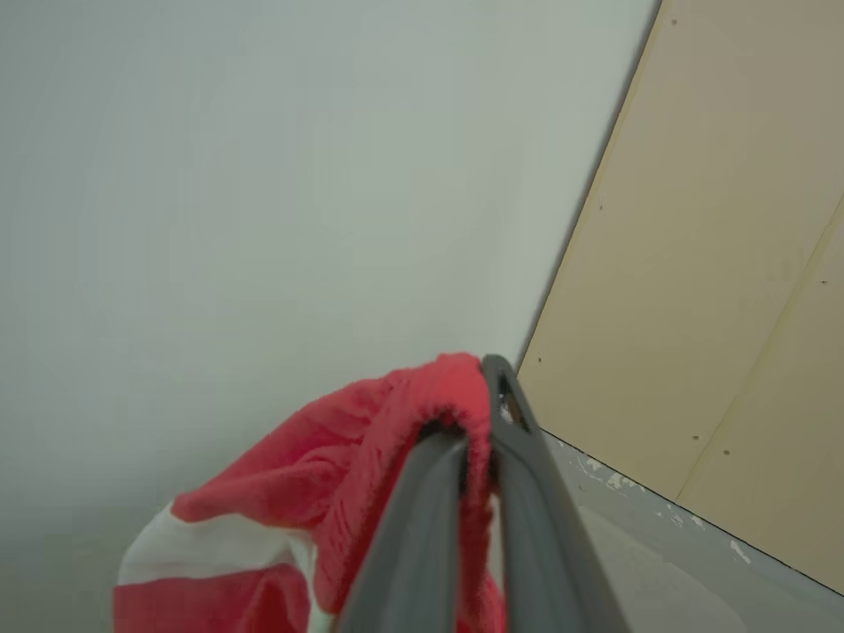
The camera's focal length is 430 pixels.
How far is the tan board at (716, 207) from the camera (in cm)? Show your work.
True size ~ 54.5 cm
Endpoints: (606, 153), (809, 254)
Size in the image = sqrt((809 - 606)**2 + (254 - 153)**2) = 227 px
Distance from the camera = focal length * true size / size in the image = 430 * 54.5 / 227 = 103.2 cm
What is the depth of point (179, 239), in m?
0.417
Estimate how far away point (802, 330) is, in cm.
99.5
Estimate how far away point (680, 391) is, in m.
1.140
